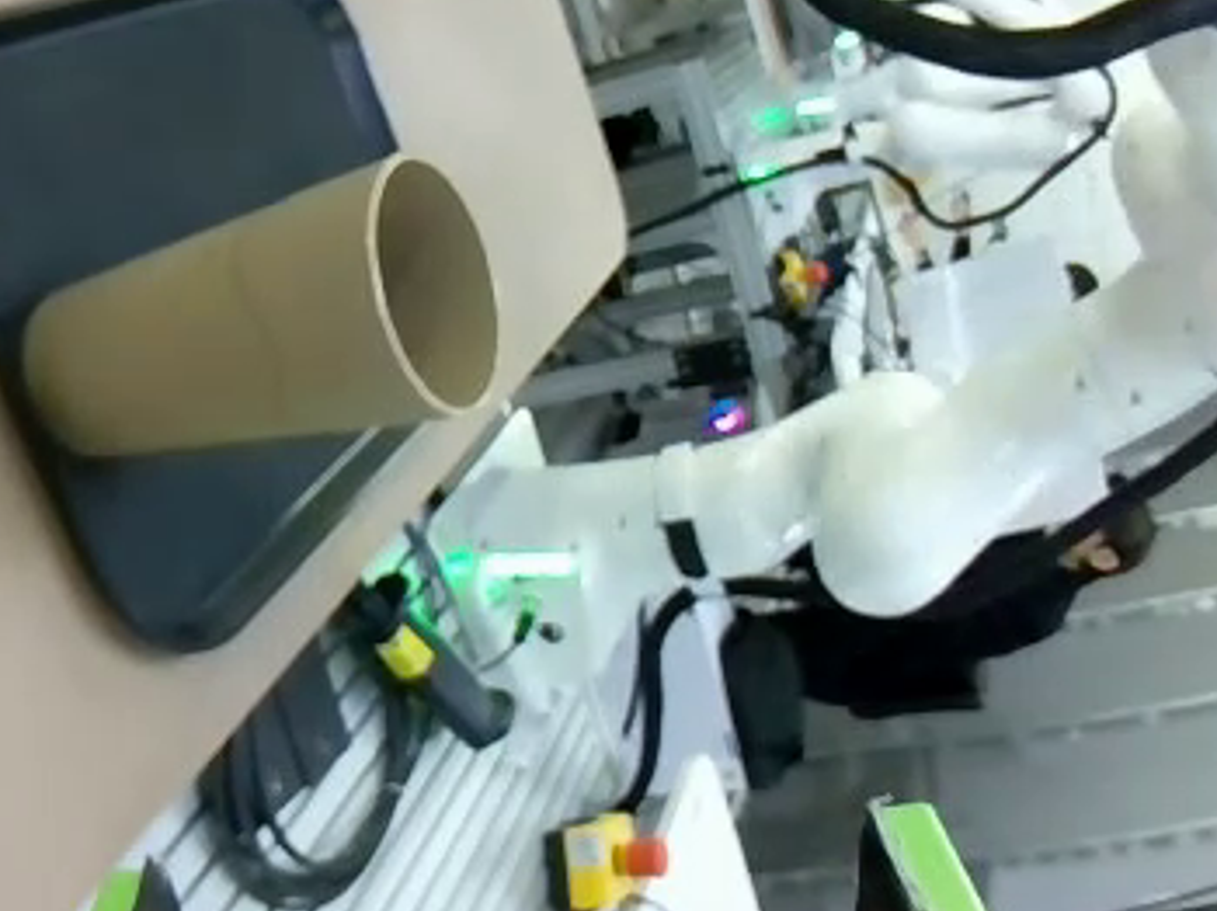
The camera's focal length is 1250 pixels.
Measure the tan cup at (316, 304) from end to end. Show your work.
Physical size ≈ 16.5 cm
Endpoints: (24, 353), (490, 276)
Size in pixels = √((490 - 24)² + (353 - 276)²) = 472 px
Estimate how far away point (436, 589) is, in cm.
92.9
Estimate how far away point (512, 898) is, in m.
0.998
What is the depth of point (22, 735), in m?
0.403
